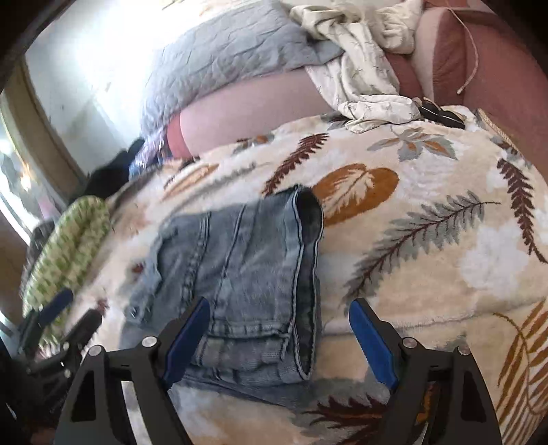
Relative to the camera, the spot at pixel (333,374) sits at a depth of 13.8 cm.
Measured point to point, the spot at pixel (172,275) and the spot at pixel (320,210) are 16.1 cm apart.
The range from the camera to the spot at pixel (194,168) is 54.4 cm.
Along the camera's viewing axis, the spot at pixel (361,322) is 9.2 cm out.
